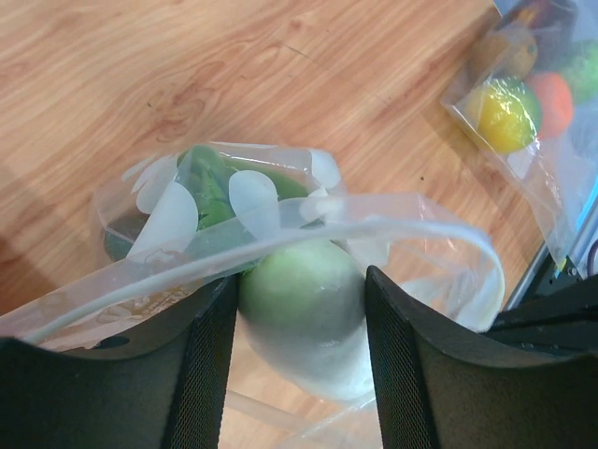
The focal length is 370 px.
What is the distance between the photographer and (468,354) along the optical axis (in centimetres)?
6.7

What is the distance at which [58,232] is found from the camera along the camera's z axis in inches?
9.12

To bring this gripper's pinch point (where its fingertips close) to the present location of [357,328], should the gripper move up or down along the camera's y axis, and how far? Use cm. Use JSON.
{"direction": "down", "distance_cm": 1.9}

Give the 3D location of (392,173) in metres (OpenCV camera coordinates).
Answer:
(0.085, -0.052, 0.354)

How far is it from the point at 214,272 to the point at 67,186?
166mm

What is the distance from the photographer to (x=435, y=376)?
0.070m

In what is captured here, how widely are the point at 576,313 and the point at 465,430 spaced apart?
0.114 metres

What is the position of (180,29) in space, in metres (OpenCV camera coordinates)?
(-0.094, -0.150, 0.273)

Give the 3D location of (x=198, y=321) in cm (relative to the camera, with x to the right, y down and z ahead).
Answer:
(-2.6, 2.3, 9.0)

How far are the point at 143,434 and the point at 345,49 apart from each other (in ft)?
1.141

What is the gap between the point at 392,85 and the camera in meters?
0.361

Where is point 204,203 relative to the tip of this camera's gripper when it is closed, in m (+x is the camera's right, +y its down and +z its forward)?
(-0.044, -0.031, 0.015)

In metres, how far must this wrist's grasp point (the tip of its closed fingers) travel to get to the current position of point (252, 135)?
0.178

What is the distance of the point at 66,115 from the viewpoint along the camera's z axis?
0.238 meters

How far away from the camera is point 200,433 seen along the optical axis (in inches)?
3.66

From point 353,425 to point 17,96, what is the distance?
0.352 metres

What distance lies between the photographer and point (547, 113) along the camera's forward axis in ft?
1.194

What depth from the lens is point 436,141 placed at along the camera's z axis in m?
0.382

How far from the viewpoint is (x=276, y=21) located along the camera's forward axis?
309 millimetres

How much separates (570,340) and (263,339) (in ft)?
0.387

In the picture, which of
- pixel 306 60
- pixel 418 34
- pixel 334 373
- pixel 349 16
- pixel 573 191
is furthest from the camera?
pixel 573 191

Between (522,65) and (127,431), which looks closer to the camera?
(127,431)

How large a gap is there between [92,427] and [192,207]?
0.119m

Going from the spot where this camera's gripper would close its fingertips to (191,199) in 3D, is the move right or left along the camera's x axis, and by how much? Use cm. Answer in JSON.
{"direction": "left", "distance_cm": 5.0}

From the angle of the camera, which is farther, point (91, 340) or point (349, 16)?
point (349, 16)

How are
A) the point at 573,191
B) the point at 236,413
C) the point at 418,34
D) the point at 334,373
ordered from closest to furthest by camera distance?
the point at 334,373 < the point at 236,413 < the point at 418,34 < the point at 573,191
